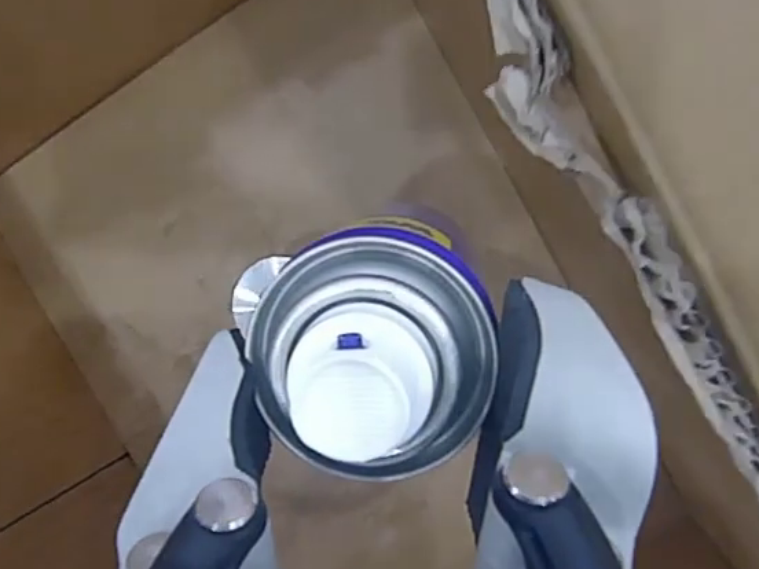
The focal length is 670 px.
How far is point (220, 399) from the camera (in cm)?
10.6
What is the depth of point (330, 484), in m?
0.309
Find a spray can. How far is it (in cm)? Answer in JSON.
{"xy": [367, 334], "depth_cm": 10.0}
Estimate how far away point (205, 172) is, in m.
0.295
